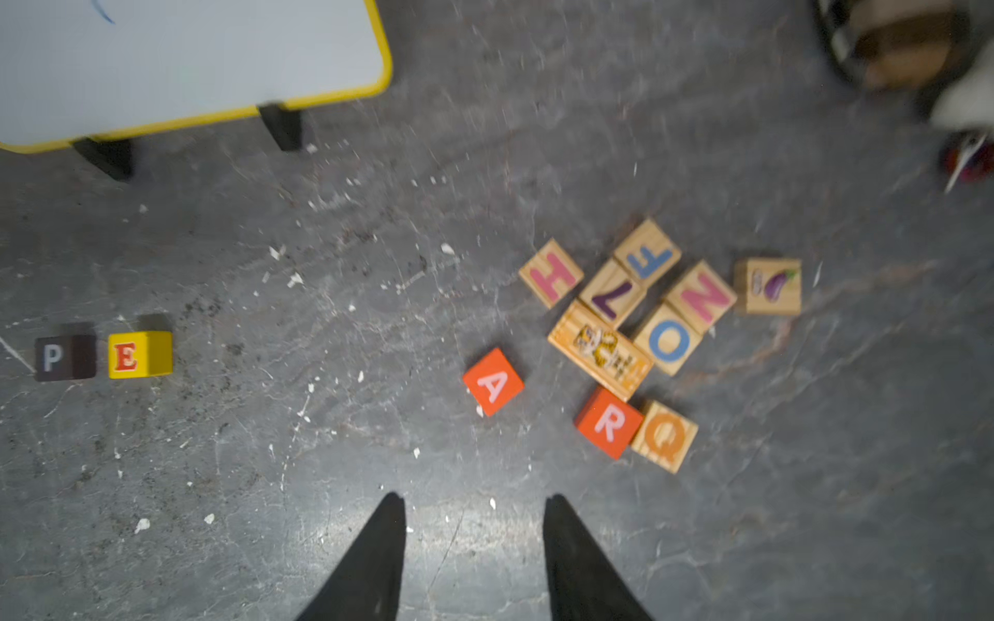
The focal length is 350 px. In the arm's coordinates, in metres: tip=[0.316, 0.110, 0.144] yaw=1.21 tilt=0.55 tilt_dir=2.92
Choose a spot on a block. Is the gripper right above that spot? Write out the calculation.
Block: at (492, 382)
Where the gripper would land: (498, 413)
Gap right in the image ~ -0.004 m
Gap up in the image ~ 0.019 m
Image right, in the arm's axes = (cos(yaw), sin(yaw)) = (cos(1.21), sin(1.21)) = (0.353, 0.936)
Image up, in the arm's axes = (-sin(yaw), cos(yaw)) = (-0.936, 0.353)
Move = gap right * image right + gap up * image up = -0.004 * (0.353, 0.936) + 0.019 * (-0.936, 0.353) = (-0.019, 0.003) m
Goal = tip + move = (0.316, 0.110) + (-0.019, 0.003) = (0.297, 0.113) m
Length of the move = sqrt((-0.019)**2 + 0.003**2) = 0.019 m
Lined up (within 0.02 m)? 0.019 < 0.02, so yes
